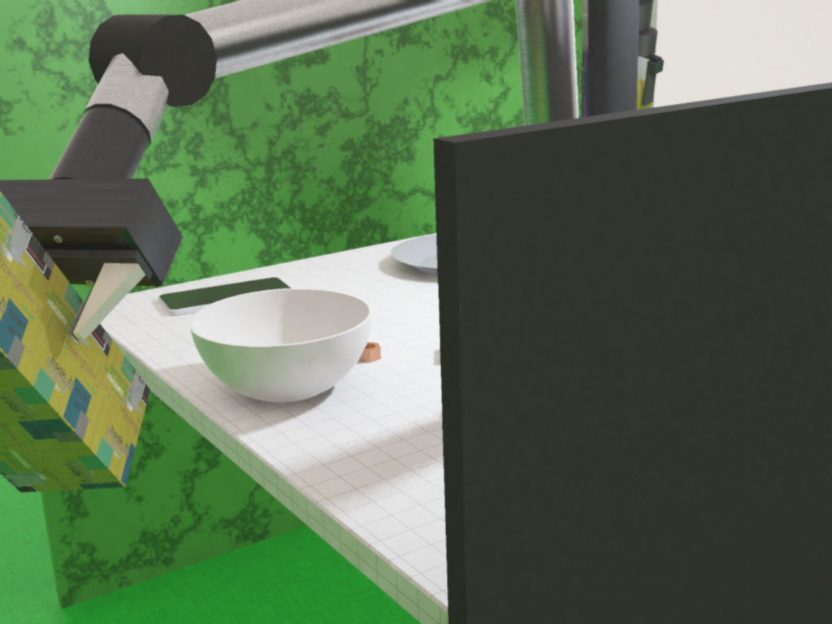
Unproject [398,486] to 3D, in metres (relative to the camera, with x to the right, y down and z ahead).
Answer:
(-0.014, 0.139, 0.841)

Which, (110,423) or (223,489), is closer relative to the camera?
(110,423)

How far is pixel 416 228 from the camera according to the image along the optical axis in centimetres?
198.4

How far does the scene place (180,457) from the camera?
1.83 m

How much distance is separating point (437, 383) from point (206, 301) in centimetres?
38.9

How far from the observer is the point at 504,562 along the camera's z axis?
0.65 metres

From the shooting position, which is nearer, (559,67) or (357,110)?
(559,67)

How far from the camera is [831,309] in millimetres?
771

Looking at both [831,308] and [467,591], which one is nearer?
[467,591]

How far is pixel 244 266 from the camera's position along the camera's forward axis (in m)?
1.80

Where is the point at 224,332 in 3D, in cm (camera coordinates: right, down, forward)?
(-19.4, 2.1, 107.6)

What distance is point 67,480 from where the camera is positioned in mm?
645

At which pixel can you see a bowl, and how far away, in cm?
(283, 326), 110.7 cm

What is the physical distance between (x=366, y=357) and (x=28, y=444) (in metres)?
0.52

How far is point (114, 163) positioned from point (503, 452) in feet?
0.98

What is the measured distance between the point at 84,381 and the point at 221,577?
1.32m

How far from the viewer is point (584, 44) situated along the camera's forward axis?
286.3 centimetres

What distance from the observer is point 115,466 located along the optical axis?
0.64 metres

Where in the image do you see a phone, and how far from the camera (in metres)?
[213, 294], 1.330 metres
